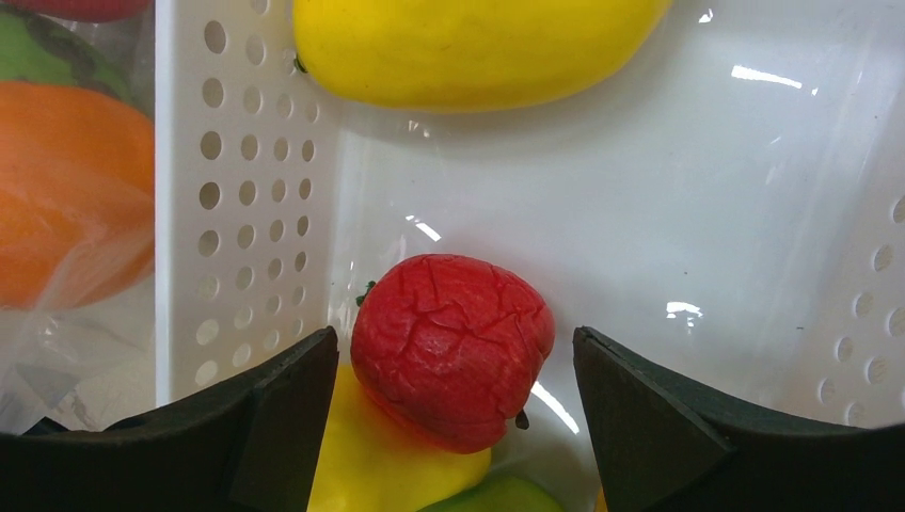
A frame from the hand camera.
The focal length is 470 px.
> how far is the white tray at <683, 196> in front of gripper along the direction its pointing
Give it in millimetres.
around 48 mm
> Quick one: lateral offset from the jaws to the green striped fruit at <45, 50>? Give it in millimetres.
left 160 mm
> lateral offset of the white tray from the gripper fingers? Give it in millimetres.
right 82 mm
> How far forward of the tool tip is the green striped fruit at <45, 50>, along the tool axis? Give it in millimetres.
around 100 mm
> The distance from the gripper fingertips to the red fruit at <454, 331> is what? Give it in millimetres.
around 12 mm
